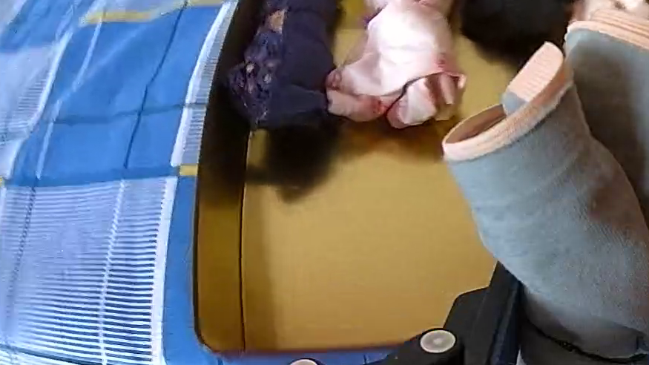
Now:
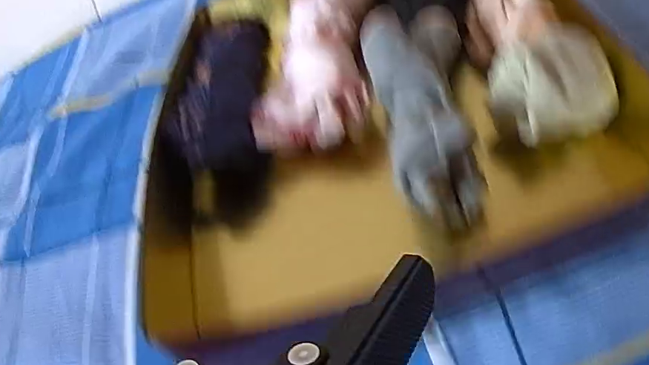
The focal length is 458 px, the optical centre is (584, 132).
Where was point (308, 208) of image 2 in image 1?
[377, 186]
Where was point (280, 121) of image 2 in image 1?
[360, 86]
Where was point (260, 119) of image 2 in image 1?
[337, 80]
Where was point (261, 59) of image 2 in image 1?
[337, 6]
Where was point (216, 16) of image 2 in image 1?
out of view
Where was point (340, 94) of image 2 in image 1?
[434, 71]
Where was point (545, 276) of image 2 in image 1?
hidden
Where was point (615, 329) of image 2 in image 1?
out of view
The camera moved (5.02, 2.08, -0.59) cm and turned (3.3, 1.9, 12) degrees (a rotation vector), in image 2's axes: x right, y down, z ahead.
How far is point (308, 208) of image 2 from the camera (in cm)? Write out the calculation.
Match in image 1: (377, 186)
Lens distortion: too large to triangulate
Depth by eye ≈ 22.6 cm
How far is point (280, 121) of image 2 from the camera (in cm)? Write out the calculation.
Match in image 1: (360, 86)
Lens distortion: too large to triangulate
Depth by eye ≈ 22.9 cm
